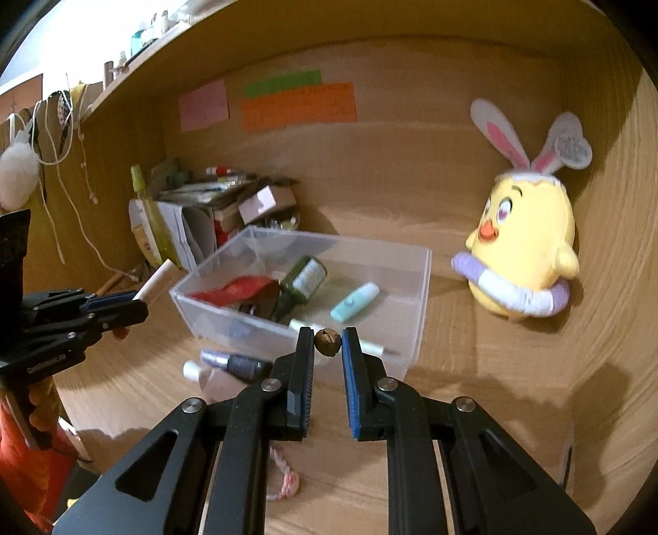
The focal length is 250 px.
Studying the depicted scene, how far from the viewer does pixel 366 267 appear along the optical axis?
321mm

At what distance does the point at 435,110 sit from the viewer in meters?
0.273

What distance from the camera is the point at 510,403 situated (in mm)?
173

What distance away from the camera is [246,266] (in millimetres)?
363

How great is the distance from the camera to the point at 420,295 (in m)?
0.217

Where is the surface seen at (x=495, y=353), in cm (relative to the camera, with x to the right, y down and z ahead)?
(19.0, 9.0, 22.5)

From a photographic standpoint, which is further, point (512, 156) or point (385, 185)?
point (385, 185)

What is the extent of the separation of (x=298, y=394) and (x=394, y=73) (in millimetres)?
380

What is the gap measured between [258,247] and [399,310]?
223mm

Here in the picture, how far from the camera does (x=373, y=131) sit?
1.071 ft

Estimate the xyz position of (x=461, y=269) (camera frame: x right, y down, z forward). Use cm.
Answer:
(15.5, -0.3, 25.9)

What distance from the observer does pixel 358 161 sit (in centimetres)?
36.2

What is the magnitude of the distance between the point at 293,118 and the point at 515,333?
446 mm

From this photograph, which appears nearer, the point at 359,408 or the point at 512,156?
the point at 359,408

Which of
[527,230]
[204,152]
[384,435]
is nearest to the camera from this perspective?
[384,435]

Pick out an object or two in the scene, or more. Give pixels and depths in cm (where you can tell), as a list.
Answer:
- purple-capped bottle [230, 364]: 23.1 cm
- yellow chick plush [522, 255]: 19.6 cm
- box [415, 325]: 19.2 cm
- pink-white cord [290, 484]
- dark green bottle [300, 284]: 29.4 cm
- white stick [370, 346]

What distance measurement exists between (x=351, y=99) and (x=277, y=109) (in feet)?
0.420

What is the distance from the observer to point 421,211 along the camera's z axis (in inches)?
14.52
